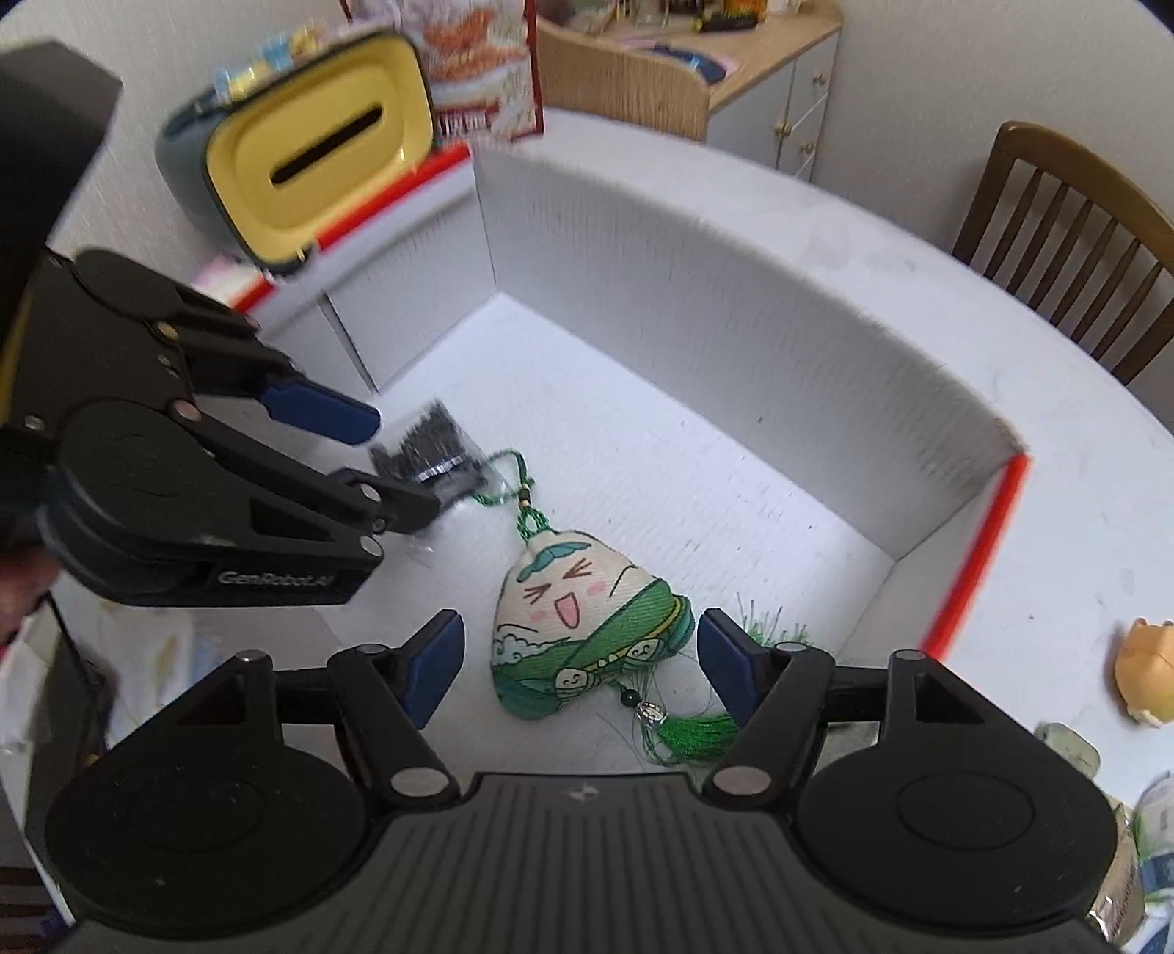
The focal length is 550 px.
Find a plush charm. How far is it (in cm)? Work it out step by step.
Position in the image: (580, 632)
Edge pixels: (492, 649), (649, 573)
Apparent size = sqrt((649 - 492)^2 + (649 - 573)^2) = 174 px
Actual size ≈ 6.2 cm
Depth = focal length * actual size / apparent size = 550 * 6.2 / 174 = 19.6 cm
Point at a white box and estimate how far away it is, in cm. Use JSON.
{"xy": [734, 294], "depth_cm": 18.7}
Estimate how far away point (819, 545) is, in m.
0.228
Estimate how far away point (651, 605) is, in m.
0.185
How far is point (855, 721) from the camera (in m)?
0.079
